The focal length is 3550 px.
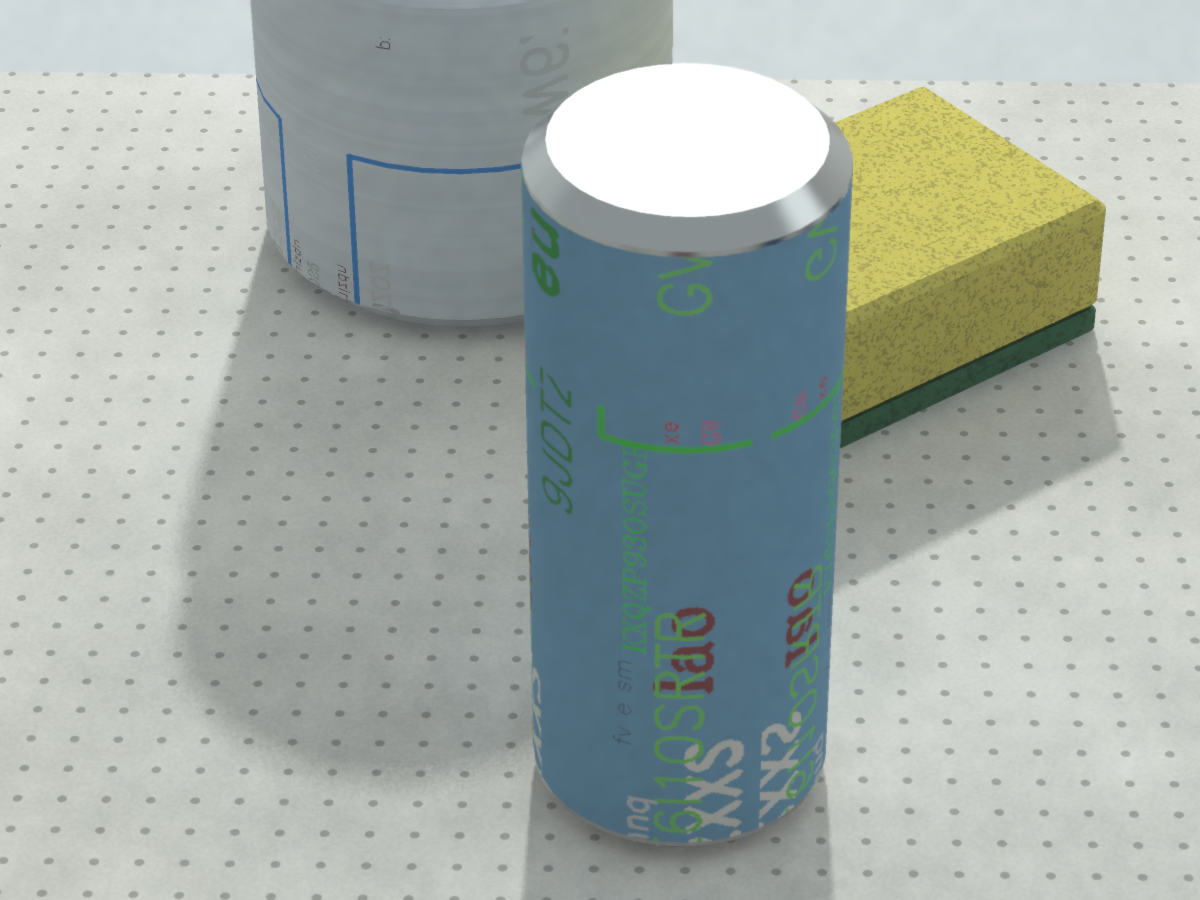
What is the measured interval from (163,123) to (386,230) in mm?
105

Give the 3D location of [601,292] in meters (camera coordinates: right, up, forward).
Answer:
(0.000, 0.025, 0.555)

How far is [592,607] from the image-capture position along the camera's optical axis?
596 millimetres

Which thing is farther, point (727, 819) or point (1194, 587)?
point (1194, 587)

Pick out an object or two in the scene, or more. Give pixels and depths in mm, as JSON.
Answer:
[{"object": "can", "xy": [683, 446], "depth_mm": 569}]

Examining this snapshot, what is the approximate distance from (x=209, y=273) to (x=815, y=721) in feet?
0.690

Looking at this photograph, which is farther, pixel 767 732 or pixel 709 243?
pixel 767 732

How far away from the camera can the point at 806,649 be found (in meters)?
0.609

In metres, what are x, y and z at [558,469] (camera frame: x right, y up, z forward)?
(-0.007, -0.003, 0.585)

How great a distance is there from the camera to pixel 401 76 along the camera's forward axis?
71.2 cm

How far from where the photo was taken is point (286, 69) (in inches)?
28.73

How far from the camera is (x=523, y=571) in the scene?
2.263 feet

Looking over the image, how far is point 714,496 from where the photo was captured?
0.576m

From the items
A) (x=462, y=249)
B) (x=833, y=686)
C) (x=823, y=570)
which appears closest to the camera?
(x=823, y=570)

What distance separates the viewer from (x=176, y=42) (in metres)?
2.086

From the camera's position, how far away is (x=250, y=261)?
2.542 ft

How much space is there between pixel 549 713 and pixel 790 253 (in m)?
0.111

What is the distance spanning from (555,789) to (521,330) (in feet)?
0.492
